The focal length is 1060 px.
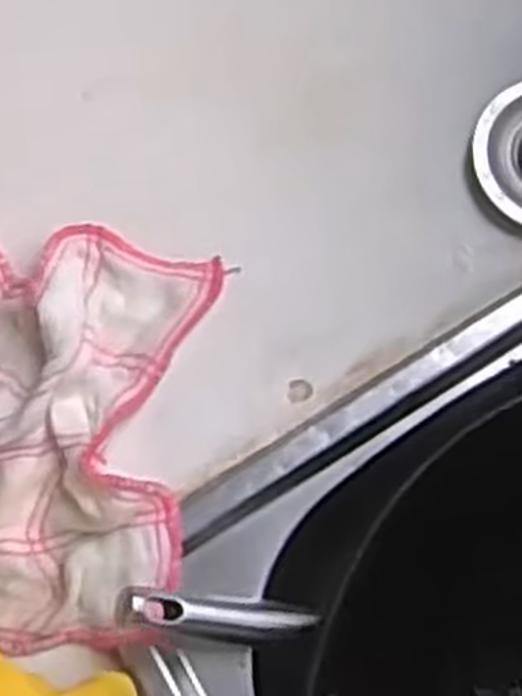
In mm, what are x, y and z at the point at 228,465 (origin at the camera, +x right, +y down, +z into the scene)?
(-15, 55, 525)

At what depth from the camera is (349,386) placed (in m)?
0.527

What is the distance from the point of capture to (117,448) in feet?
1.748

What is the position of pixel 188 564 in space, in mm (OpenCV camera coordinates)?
(-32, 99, 517)

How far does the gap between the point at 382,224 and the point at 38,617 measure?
253 mm

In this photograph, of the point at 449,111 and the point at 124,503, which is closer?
the point at 124,503

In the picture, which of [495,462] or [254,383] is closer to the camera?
[254,383]

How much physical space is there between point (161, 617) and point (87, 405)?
10.8cm

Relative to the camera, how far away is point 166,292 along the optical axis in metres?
0.534

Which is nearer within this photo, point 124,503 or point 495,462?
point 124,503

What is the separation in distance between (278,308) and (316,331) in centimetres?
2.6

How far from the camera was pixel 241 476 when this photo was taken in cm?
52.0

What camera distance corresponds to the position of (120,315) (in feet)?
1.755

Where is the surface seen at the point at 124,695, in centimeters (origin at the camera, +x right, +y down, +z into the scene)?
(-5.5, 14.0, 46.8)

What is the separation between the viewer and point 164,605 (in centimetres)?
48.0

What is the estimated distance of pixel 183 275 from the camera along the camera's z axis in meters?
0.536

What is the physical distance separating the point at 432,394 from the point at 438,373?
11 mm

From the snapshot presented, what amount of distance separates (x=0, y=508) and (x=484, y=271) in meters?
0.258

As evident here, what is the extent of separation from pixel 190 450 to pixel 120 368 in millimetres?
52

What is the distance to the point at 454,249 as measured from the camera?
1.793ft

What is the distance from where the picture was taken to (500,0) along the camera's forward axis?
0.587 meters
